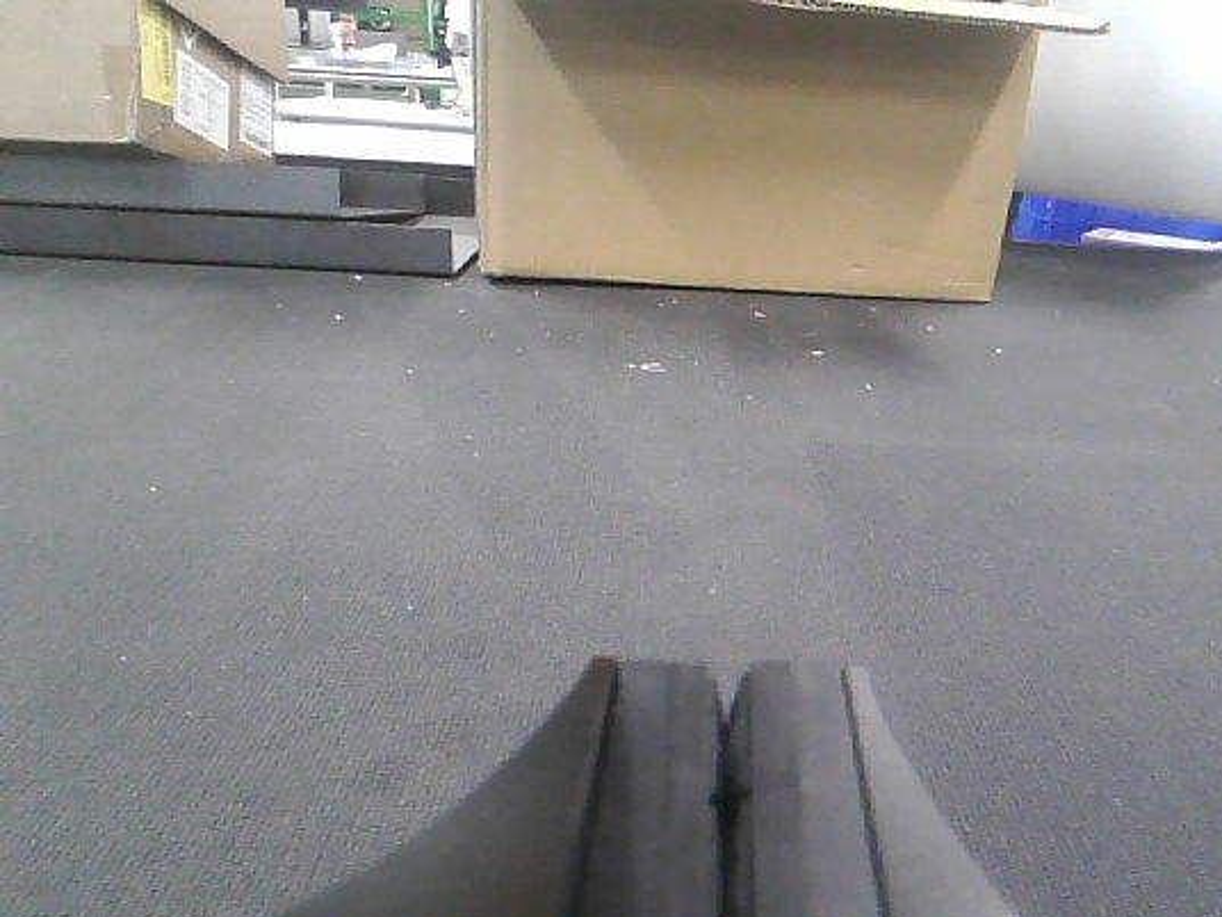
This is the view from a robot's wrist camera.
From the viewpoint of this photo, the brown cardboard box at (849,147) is 93 centimeters away.
